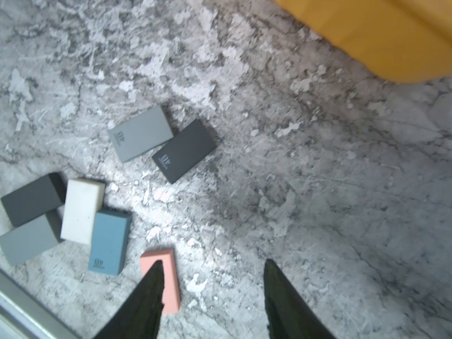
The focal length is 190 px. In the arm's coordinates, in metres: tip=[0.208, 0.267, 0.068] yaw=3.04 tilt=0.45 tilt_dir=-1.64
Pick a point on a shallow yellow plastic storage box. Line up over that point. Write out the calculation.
Shallow yellow plastic storage box: pixel (416, 40)
Spot straight below the gripper: (217, 230)
Error right in the image ≈ 0.098 m
Error up in the image ≈ 0.107 m
Image right, in the arm's axes = (cos(yaw), sin(yaw)) = (cos(3.04), sin(3.04)) = (-0.995, 0.101)
Image up, in the arm's axes = (-sin(yaw), cos(yaw)) = (-0.101, -0.995)
Move = error right * image right + error up * image up = 0.098 * (-0.995, 0.101) + 0.107 * (-0.101, -0.995) = (-0.108, -0.097) m
New position = tip + move = (0.208, 0.267) + (-0.108, -0.097) = (0.100, 0.170) m
Distance to move = sqrt((-0.108)^2 + (-0.097)^2) = 0.145 m
Lined up before the move (within 0.02 m)? 0.145 >= 0.02, so no
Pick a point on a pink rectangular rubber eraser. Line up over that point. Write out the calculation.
Pink rectangular rubber eraser: pixel (171, 290)
Spot straight below the gripper: (217, 230)
Error right in the image ≈ -0.035 m
Error up in the image ≈ -0.042 m
Image right, in the arm's axes = (cos(yaw), sin(yaw)) = (cos(3.04), sin(3.04)) = (-0.995, 0.101)
Image up, in the arm's axes = (-sin(yaw), cos(yaw)) = (-0.101, -0.995)
Move = error right * image right + error up * image up = -0.035 * (-0.995, 0.101) + (-0.042) * (-0.101, -0.995) = (0.039, 0.038) m
New position = tip + move = (0.208, 0.267) + (0.039, 0.038) = (0.247, 0.305) m
Distance to move = sqrt(0.039^2 + 0.038^2) = 0.054 m
Lined up before the move (within 0.02 m)? 0.054 >= 0.02, so no
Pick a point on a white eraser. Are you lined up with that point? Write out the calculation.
White eraser: pixel (84, 191)
Spot straight below the gripper: (217, 230)
Error right in the image ≈ -0.103 m
Error up in the image ≈ 0.030 m
Image right, in the arm's axes = (cos(yaw), sin(yaw)) = (cos(3.04), sin(3.04)) = (-0.995, 0.101)
Image up, in the arm's axes = (-sin(yaw), cos(yaw)) = (-0.101, -0.995)
Move = error right * image right + error up * image up = -0.103 * (-0.995, 0.101) + 0.030 * (-0.101, -0.995) = (0.099, -0.040) m
New position = tip + move = (0.208, 0.267) + (0.099, -0.040) = (0.307, 0.227) m
Distance to move = sqrt(0.099^2 + (-0.040)^2) = 0.107 m
Lined up (within 0.02 m)? 0.107 >= 0.02, so no
